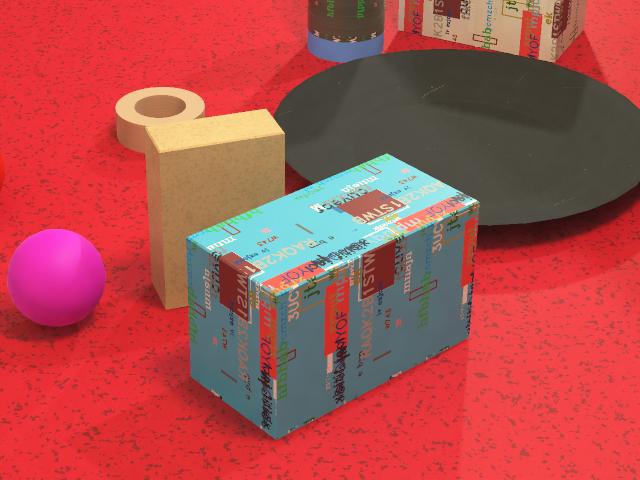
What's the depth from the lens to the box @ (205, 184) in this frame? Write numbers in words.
Seven hundred seventy-five millimetres
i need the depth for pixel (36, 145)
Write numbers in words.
Nine hundred fifty-eight millimetres
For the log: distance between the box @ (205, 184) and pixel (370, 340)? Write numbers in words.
One hundred eighteen millimetres
